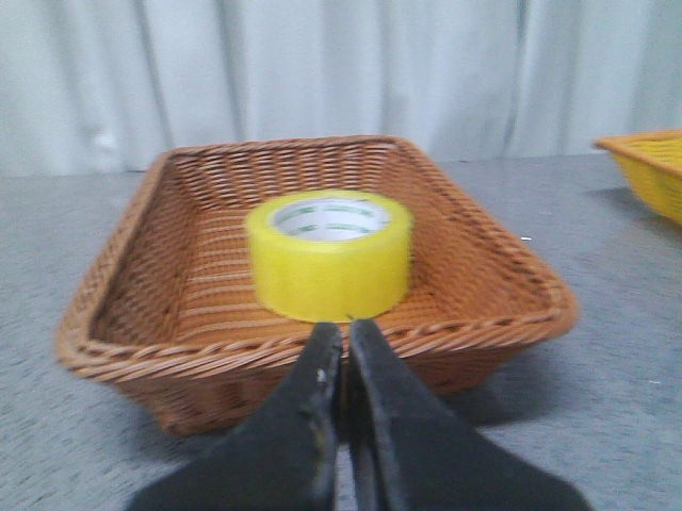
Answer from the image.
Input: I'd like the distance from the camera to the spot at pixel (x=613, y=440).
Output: 0.262 metres
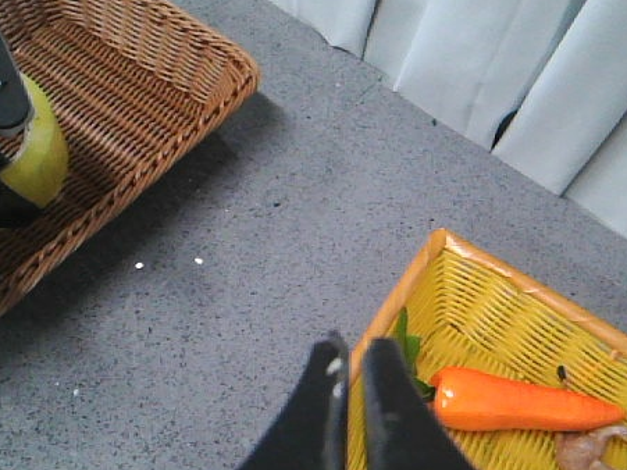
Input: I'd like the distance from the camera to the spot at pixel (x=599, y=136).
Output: 0.564 metres
